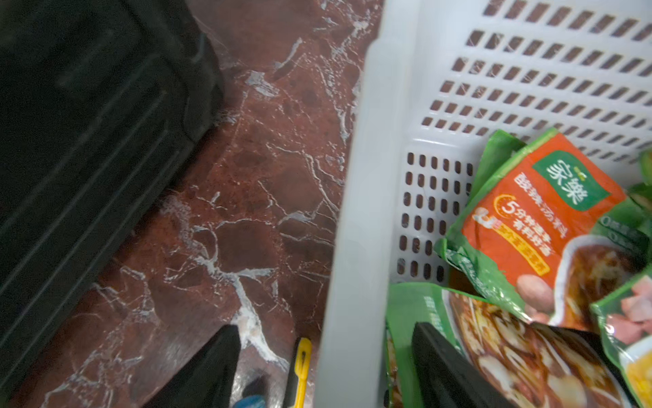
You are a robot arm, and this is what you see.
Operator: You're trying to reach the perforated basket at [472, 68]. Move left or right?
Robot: right
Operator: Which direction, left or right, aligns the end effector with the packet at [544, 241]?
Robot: right
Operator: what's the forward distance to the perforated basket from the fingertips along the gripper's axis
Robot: 8.9 centimeters
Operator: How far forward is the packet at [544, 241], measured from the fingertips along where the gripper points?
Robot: 4.3 centimeters
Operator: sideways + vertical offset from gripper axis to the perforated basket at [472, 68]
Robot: 8.5 centimeters right, 9.3 centimeters up
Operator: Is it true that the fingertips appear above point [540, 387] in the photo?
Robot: yes
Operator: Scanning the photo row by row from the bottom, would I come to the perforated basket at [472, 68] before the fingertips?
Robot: no
